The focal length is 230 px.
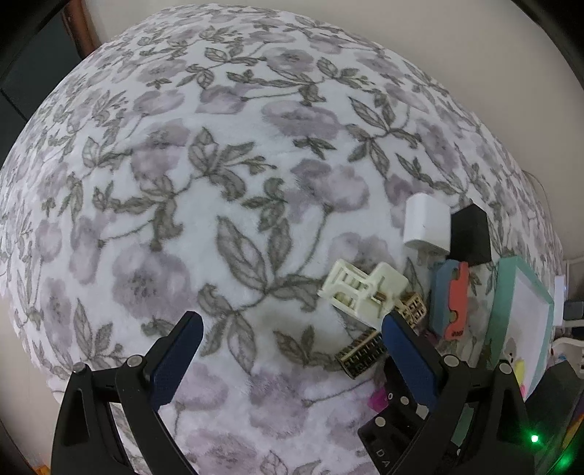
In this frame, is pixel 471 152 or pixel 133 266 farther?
pixel 471 152

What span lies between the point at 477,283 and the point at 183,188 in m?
0.292

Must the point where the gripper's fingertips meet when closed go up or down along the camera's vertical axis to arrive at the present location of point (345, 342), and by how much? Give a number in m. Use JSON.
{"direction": "down", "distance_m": 0.031}

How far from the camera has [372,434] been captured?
0.087 meters

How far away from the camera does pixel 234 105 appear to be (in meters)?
0.173

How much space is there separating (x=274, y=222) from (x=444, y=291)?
0.146 meters

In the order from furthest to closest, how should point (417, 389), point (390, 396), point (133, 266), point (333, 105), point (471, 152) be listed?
point (471, 152) > point (333, 105) > point (133, 266) > point (390, 396) > point (417, 389)

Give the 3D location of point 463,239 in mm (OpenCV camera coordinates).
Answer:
(149, -10, 153)

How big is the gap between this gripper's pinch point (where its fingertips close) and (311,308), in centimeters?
2.5

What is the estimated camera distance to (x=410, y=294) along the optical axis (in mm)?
155

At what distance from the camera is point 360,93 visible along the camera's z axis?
0.197 meters

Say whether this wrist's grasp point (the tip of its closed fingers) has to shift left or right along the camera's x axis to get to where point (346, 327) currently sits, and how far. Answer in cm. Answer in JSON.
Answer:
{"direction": "right", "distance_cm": 4.0}

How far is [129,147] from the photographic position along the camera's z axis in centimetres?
15.3

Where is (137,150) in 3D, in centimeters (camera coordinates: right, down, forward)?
(-13.9, -9.1, 15.4)

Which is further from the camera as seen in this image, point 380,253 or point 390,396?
point 380,253

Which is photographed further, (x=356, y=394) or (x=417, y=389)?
(x=356, y=394)

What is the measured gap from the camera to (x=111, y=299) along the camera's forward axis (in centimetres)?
13.0

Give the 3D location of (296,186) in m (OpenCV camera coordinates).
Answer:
(0.004, -0.049, 0.165)

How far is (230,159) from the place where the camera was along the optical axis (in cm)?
16.2

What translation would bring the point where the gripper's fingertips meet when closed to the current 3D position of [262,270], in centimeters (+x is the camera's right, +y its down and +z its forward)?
(-1.9, -2.2, 2.0)

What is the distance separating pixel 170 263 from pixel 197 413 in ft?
0.376

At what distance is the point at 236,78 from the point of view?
0.596 feet

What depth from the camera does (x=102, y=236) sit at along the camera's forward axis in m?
0.137

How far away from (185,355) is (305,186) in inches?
5.44

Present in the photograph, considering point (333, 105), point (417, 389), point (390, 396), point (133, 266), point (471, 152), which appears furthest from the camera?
point (471, 152)

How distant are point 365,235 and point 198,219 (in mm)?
125

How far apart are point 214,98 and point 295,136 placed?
94 millimetres
